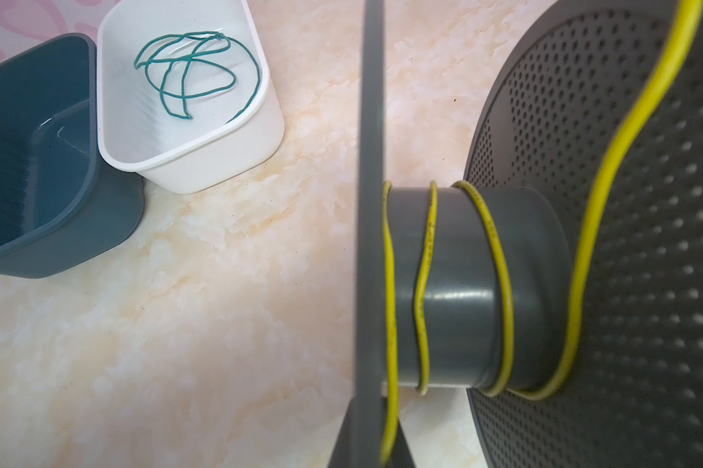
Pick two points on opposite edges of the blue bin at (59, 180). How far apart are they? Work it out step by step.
True size ≈ 25.0 cm
Edge pixels: (55, 38), (55, 273)
Apparent size = 273 − 38 = 235 px
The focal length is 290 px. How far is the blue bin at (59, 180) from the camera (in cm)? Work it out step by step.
Distance from the camera = focal length × true size ÷ apparent size = 290 × 25.0 ÷ 235 = 30.9 cm
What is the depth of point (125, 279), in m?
0.28
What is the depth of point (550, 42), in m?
0.09
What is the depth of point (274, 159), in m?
0.30
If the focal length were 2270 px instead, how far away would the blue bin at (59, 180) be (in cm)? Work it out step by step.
Distance from the camera = focal length × true size ÷ apparent size = 2270 × 25.0 ÷ 235 = 241.5 cm
